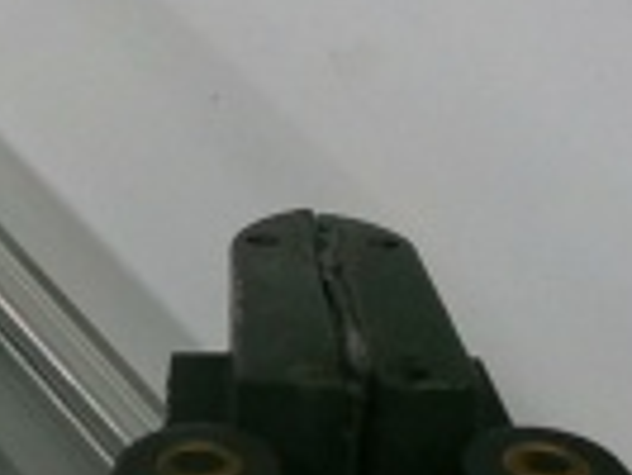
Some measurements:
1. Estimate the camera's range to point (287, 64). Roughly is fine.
0.17 meters
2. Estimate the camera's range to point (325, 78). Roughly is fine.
0.17 meters
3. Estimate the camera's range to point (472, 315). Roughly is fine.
0.16 meters
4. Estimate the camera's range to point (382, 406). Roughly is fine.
0.08 meters
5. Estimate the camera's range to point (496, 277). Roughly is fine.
0.16 meters
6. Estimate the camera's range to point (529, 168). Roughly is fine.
0.17 meters
